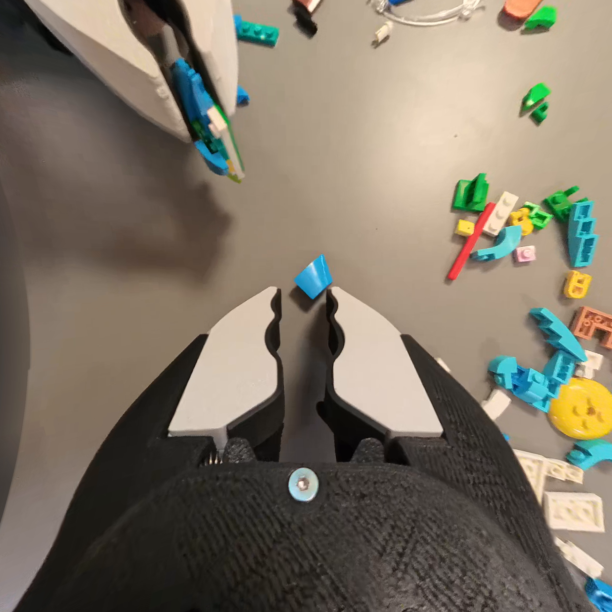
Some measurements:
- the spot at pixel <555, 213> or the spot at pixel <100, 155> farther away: spot at pixel <100, 155>
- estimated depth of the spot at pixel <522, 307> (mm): 142
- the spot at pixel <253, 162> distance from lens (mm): 161
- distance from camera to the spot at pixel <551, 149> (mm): 144
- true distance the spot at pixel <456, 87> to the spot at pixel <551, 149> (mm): 64
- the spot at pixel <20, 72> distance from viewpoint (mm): 181
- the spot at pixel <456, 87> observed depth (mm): 150
